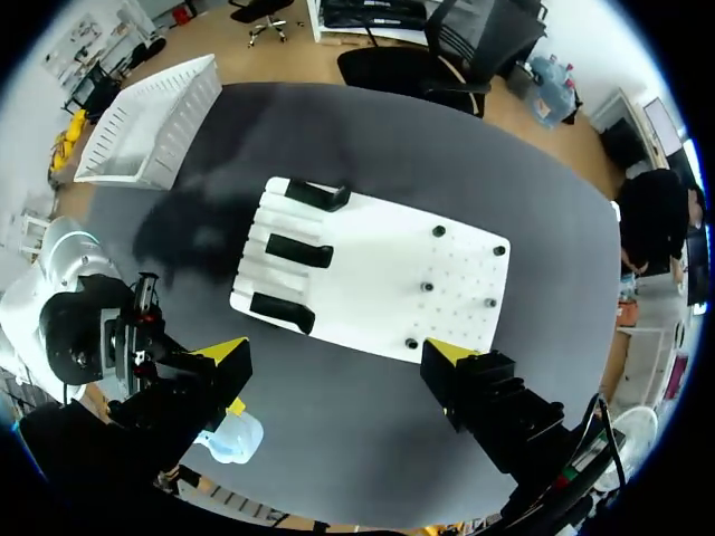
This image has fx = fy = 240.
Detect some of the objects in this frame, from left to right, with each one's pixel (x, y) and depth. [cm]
- black handle: [277, 246], 22.1 cm
- black handle: [299, 191], 23.0 cm
- black handle: [301, 316], 20.8 cm
- white plastic board: [398, 277], 23.6 cm

